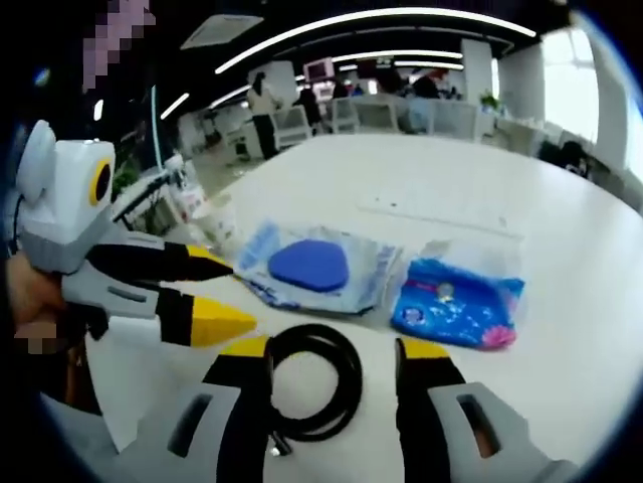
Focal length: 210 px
> How far is the white power strip at (434, 213) from me, looking through this camera?
[1] 5.7 inches
[2] 60.1 inches
[3] 12.6 inches
[4] 27.5 inches
[3] 12.6 inches
> Identify the one closer to the camera: the blue lid at (308, 265) or the blue snack bag at (457, 300).
[1] the blue lid
[2] the blue snack bag
[2] the blue snack bag
> Along the viewing direction, how far away is pixel (402, 100)?
[1] 34.1 inches
[2] 20.4 inches
[3] 57.1 inches
[4] 95.5 inches
[3] 57.1 inches
> What's the camera depth reading for pixel (284, 257)?
[1] 6.6 inches
[2] 18.0 inches
[3] 10.9 inches
[4] 29.6 inches
[3] 10.9 inches
